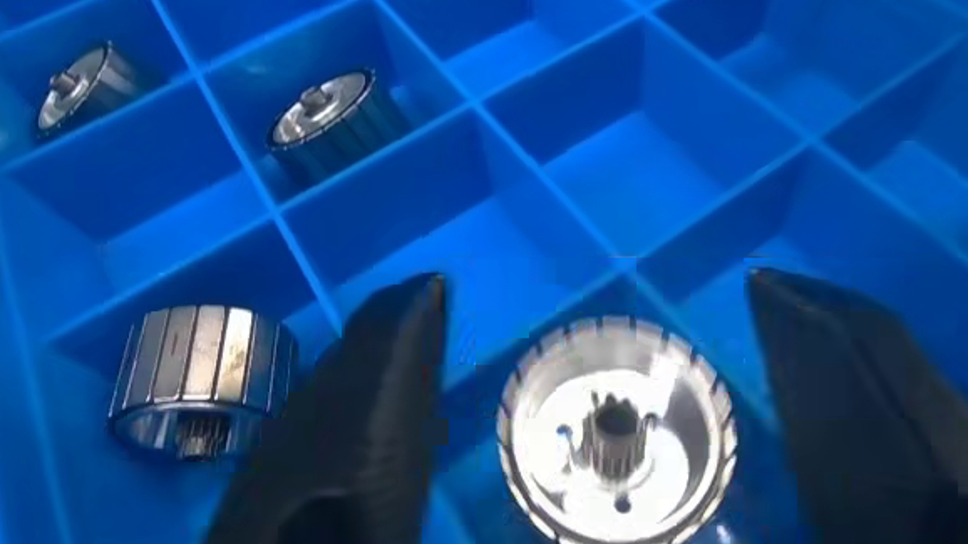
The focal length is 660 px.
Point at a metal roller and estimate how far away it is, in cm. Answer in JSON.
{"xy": [206, 372], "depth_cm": 12.9}
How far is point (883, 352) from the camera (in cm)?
7.2
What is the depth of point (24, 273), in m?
0.139
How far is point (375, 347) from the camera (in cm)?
8.0
